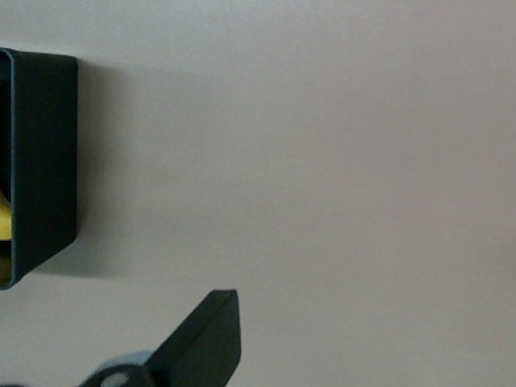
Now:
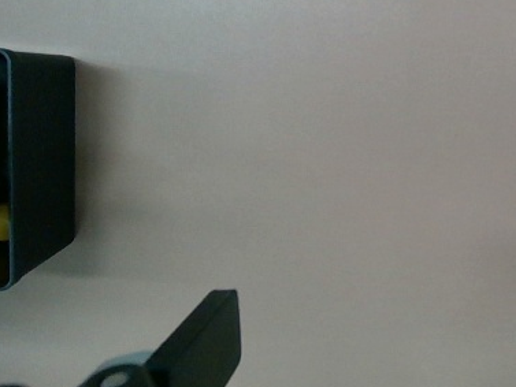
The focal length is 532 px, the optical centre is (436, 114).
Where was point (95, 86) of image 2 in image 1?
[97, 86]
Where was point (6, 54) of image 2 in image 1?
[9, 53]
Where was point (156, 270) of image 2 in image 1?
[157, 270]
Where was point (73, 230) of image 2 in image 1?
[74, 230]
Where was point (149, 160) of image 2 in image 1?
[151, 160]
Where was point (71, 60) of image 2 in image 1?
[74, 60]
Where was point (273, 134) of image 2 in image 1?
[275, 135]
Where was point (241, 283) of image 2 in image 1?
[242, 283]
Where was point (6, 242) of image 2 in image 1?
[8, 242]
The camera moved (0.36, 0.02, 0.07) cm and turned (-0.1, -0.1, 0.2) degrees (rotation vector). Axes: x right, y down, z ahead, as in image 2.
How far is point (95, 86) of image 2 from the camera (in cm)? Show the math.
In image 1: (97, 86)
Lens distortion: small
With the camera's turn undone = (97, 86) rotated by (0.1, 0.1, -0.2) degrees = (98, 86)
Shift in x = 98 - 95 = 3 px, too small to triangulate
Depth ≈ 59.5 cm
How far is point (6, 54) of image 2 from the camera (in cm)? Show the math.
In image 1: (9, 53)
Lens distortion: too large to triangulate
Depth ≈ 47.9 cm
